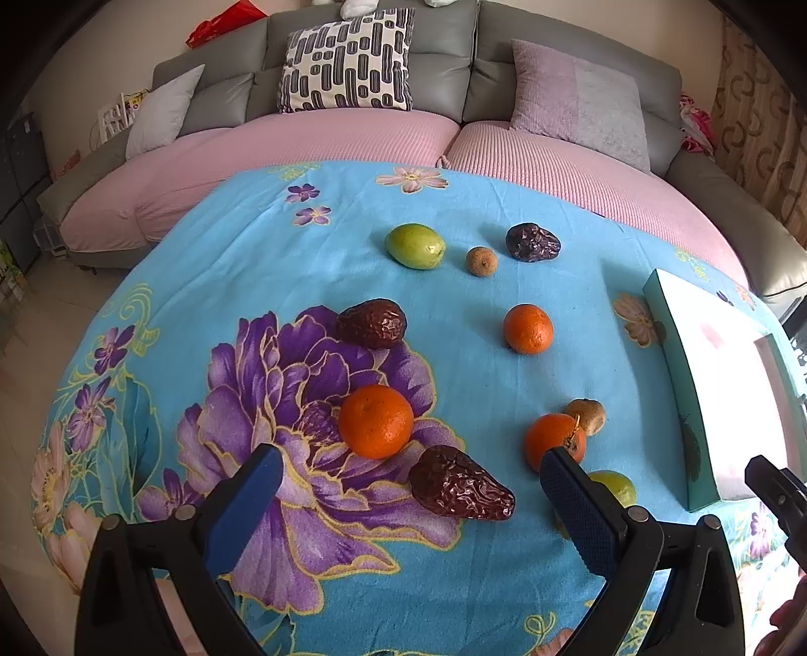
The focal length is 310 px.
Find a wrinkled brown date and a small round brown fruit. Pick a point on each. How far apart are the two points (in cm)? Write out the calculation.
Wrinkled brown date: at (457, 490), depth ≈ 12.5 cm
Small round brown fruit: at (482, 261), depth ≈ 23.8 cm
Offset across the image ≈ 14.1 cm
Depth offset = 23.8 − 12.5 = 11.3 cm
Straight-line distance = √(offset across the image² + depth offset²) = √(14.1² + 11.3²) = 18.1 cm
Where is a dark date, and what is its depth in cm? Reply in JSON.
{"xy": [533, 242], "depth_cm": 24.3}
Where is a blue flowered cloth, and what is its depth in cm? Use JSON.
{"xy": [313, 283], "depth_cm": 23.3}
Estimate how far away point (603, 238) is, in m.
0.30
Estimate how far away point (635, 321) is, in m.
0.23
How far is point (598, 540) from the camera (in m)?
0.06
